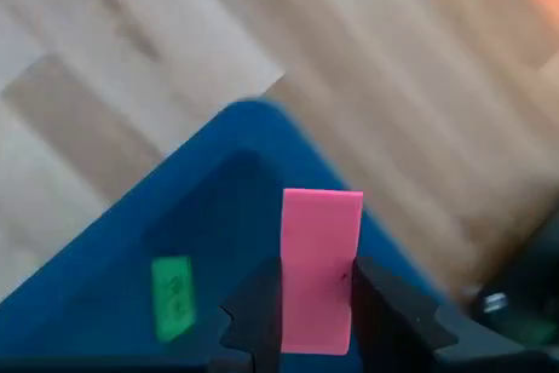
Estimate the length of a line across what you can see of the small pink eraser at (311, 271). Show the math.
Actual span ~ 1.7 cm
Endpoints: (282, 270), (350, 273)
Apparent span = sqrt((350 - 282)**2 + (273 - 270)**2) = 68 px
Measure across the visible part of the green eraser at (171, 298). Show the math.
Actual span ~ 2.2 cm
Endpoints: (154, 300), (193, 297)
Apparent span = sqrt((193 - 154)**2 + (300 - 297)**2) = 39 px
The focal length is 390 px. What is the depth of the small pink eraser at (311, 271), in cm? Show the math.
Distance = focal length * actual span / apparent span = 390 * 1.7 / 68 = 9.8 cm
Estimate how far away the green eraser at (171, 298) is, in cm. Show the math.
Distance = focal length * actual span / apparent span = 390 * 2.2 / 39 = 22.0 cm
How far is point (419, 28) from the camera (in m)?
0.25
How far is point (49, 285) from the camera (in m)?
0.19
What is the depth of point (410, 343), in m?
0.07
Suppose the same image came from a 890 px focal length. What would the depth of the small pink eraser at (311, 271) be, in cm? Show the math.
Distance = focal length * actual span / apparent span = 890 * 1.7 / 68 = 22.2 cm
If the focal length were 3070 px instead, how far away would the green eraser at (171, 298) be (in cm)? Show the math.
Distance = focal length * actual span / apparent span = 3070 * 2.2 / 39 = 173.2 cm
